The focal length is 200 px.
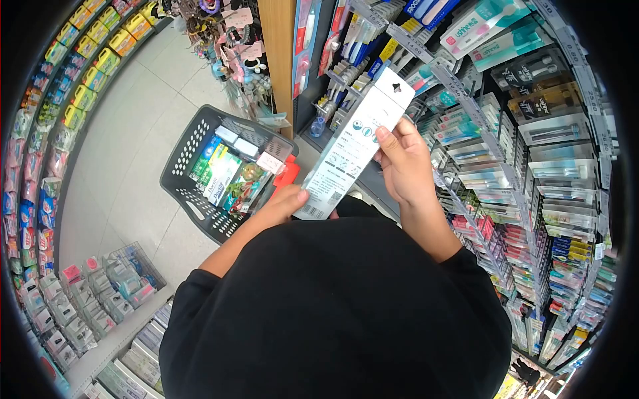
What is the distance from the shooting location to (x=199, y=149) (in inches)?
31.58

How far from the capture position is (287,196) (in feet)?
0.842

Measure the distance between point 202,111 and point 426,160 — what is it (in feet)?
2.602

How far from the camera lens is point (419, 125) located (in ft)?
2.241

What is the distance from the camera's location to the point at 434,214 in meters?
0.232

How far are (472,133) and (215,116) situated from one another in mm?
929

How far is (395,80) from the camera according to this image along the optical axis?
18.6cm

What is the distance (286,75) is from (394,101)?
372 mm

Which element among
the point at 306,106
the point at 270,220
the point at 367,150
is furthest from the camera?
the point at 306,106

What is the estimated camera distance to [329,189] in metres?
0.256

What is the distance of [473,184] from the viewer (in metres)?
0.524

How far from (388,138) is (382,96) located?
49mm

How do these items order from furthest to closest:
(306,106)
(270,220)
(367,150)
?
1. (306,106)
2. (270,220)
3. (367,150)

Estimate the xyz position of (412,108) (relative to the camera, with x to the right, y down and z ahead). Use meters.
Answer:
(0.343, -0.340, 0.590)

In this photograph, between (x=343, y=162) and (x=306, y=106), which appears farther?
(x=306, y=106)

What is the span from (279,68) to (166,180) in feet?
2.027

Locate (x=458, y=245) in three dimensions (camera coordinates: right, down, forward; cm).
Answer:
(22.9, 6.2, 25.9)

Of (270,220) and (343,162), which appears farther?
(270,220)

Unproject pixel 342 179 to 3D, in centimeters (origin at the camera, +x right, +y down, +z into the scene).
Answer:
(3.6, -3.2, 25.0)

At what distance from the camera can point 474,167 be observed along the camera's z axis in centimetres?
48.8

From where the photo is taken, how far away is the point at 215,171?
847 millimetres

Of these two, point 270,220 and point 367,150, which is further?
point 270,220

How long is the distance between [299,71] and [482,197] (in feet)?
2.331
